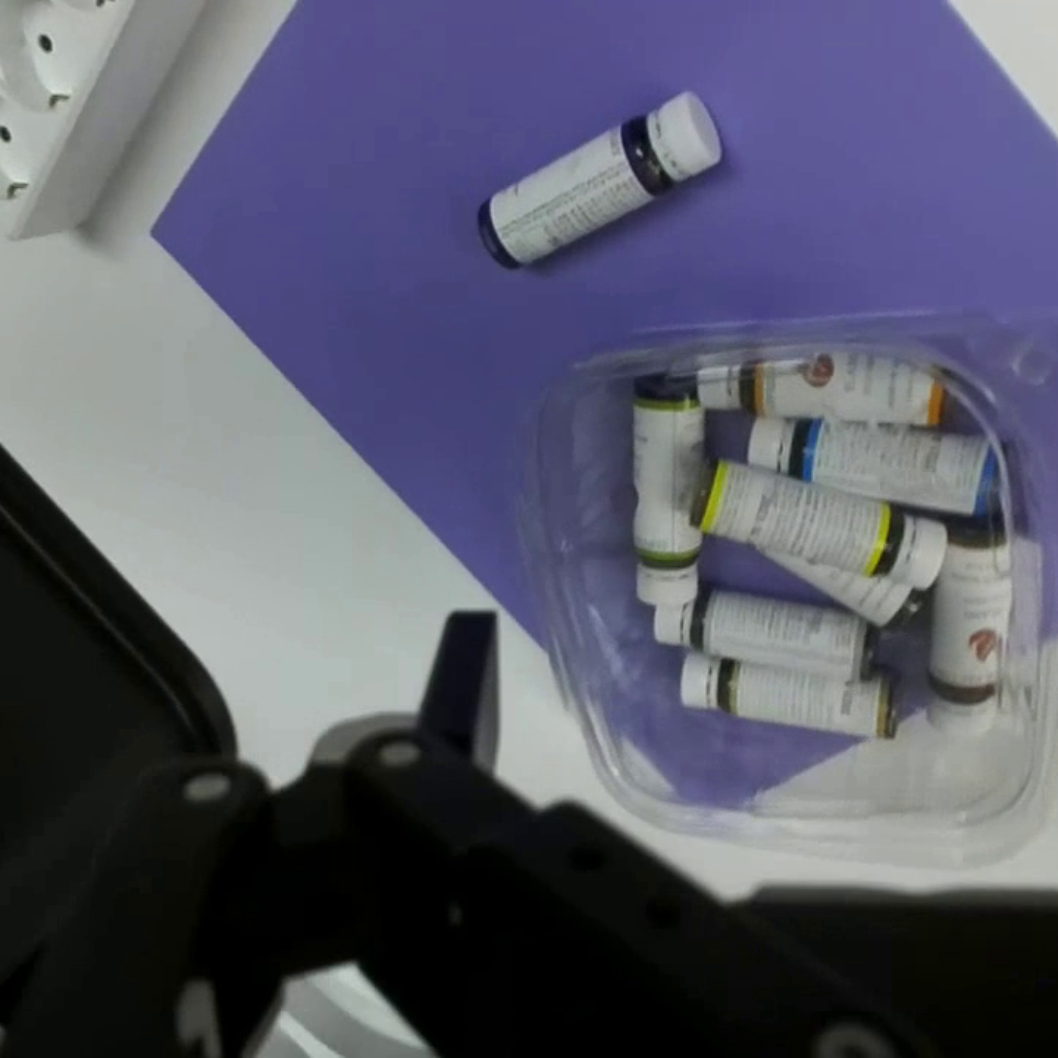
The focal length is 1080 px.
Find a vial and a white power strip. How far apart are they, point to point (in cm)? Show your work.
Vial: at (661, 149), depth ≈ 31.7 cm
White power strip: at (60, 68), depth ≈ 36.9 cm
Gap across the image ≈ 20.7 cm
Depth gap = 36.9 − 31.7 = 5.2 cm
Straight-line distance = √(gap across the image² + depth gap²) = √(20.7² + 5.2²) = 21.3 cm
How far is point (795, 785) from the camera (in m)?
0.432
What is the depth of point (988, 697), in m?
0.362
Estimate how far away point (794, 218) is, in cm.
33.5
